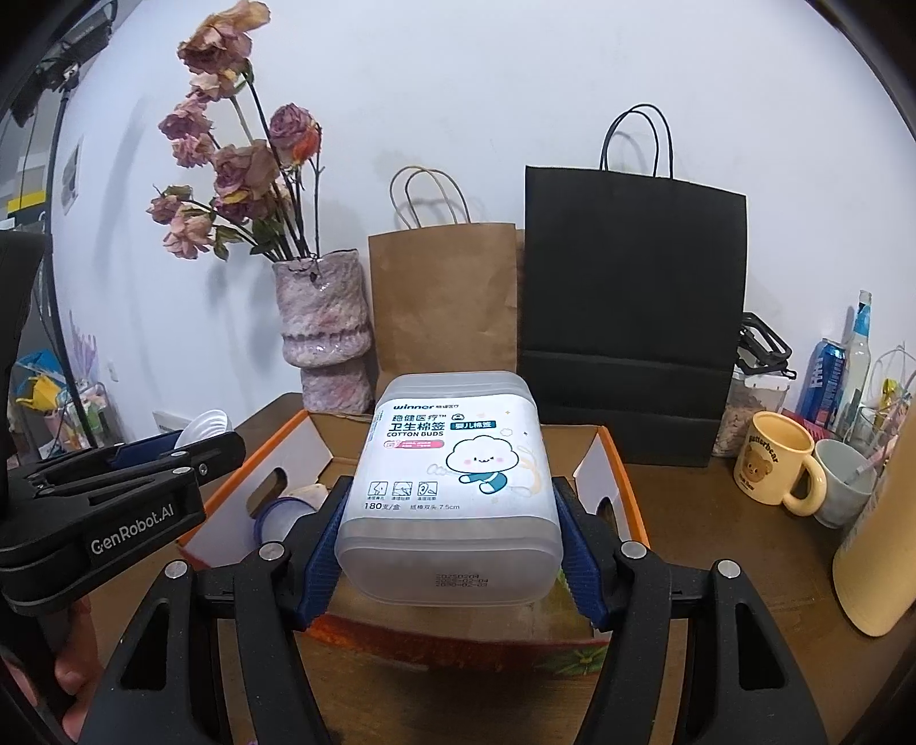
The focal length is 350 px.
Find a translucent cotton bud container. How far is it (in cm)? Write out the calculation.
Location: (453, 493)
Opposite edges: (350, 492), (552, 487)
Size in the image = √((552 - 350)² + (492 - 487)²) = 202 px
True size ≈ 5.7 cm
Distance from the camera = focal length · true size / size in the image = 350 · 5.7 / 202 = 9.9 cm
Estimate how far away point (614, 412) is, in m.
0.367
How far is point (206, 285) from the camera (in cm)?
60.3
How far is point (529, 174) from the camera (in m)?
0.304
